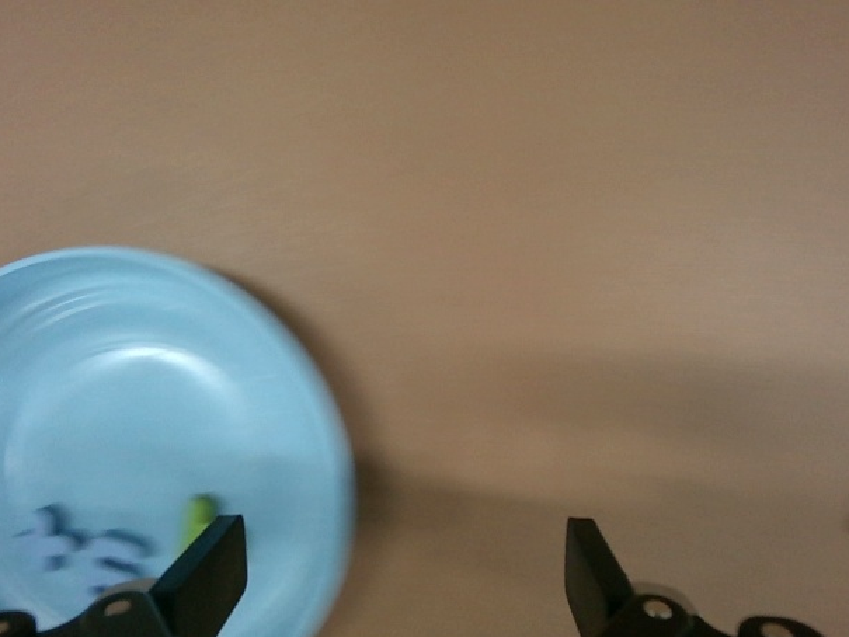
For alignment with the blue plate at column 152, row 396, the direction of travel is left.
In the end effector frame, the vertical misalignment between the approach axis and the blue plate is 3 centimetres up.
Only counting the approach direction, the blue plate is forward of the fingertip plane by 8 centimetres.
